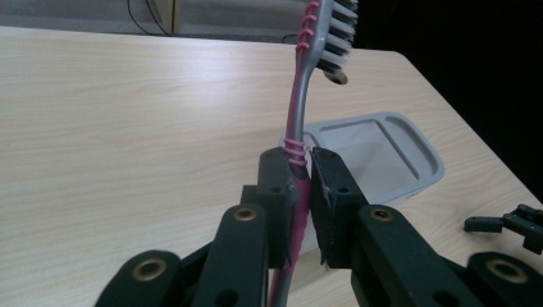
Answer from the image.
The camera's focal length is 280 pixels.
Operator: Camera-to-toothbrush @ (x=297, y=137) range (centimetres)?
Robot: about 9.5 centimetres
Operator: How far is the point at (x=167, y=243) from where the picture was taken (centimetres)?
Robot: about 24.1 centimetres
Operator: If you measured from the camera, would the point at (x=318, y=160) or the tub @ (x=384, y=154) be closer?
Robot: the point at (x=318, y=160)
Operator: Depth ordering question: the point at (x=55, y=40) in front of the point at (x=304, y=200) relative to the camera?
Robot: no
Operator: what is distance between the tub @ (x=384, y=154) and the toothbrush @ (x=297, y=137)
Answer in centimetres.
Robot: about 19.0 centimetres
